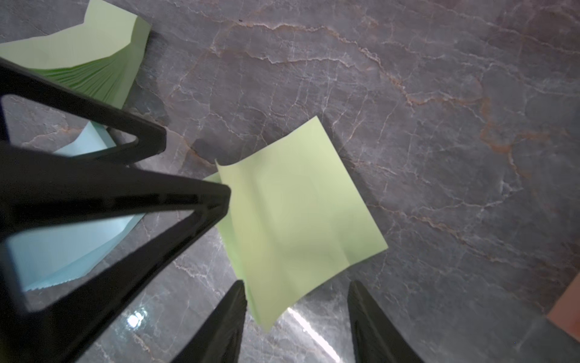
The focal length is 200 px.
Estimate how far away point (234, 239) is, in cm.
12.9
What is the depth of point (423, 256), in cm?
11.4
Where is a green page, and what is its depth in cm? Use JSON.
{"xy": [299, 228], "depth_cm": 12.6}
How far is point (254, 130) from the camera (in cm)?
13.8
